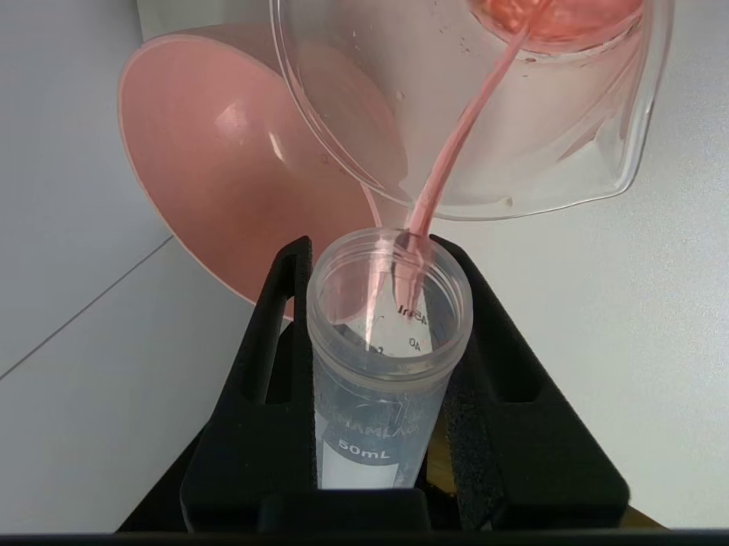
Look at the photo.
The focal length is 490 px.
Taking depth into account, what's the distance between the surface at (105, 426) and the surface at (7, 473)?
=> I'd say 4.1 inches.
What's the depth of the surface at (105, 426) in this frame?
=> I'd say 18.5 inches.
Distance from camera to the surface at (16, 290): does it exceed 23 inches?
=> No.
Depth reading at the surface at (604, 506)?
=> About 2.6 inches.
